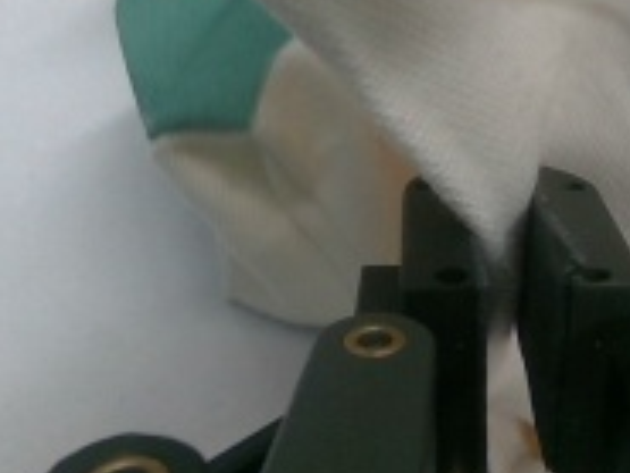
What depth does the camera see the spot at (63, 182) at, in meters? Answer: Approx. 0.177 m.
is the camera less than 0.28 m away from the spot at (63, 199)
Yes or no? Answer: Yes.
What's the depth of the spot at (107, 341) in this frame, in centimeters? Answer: Approx. 15.7 cm.
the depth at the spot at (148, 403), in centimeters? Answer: Approx. 15.0 cm.
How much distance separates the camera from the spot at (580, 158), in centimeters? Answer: Approx. 11.4 cm.
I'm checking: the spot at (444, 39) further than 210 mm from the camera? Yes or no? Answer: No.
